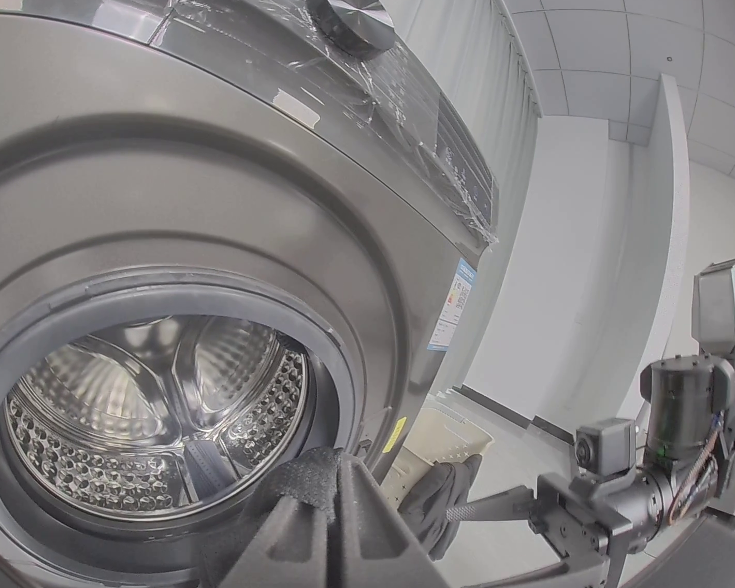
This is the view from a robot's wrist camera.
Find the difference in distance from the camera, the point at 497,335 versus the point at 162,159. A rough figure will do. Don't use digits.
Answer: Two thousand one hundred seventy-three millimetres
How far do you reckon the point at 486,90 is from the point at 497,335? A rough figure will do. Don't use digits.
Answer: One thousand eight hundred fifty-seven millimetres
Work out whether the point at 498,408 or the point at 486,90 is the more distant one.
Answer: The point at 498,408
Tell me how far into the scene the point at 410,340 sits, measured from the camera. A rough figure will do. Don't use digits.
Answer: Two hundred seventy-four millimetres
In the actual world, the point at 410,340 is how far from the point at 162,159? A rough figure will do. Don't use digits.
Answer: Two hundred fifty-one millimetres
i need the depth for the point at 454,489
A rough figure will do. Don't use digits.
Answer: Four hundred eighty-five millimetres
Give the 3D distance separating the point at 454,489 and the point at 498,408. A rough figure will do. Don't use digits.
Answer: Two thousand eight millimetres
Can you tell how far the point at 204,418 is from the camera? A rough figure will do. Don't use digits.
Answer: Four hundred thirty-nine millimetres
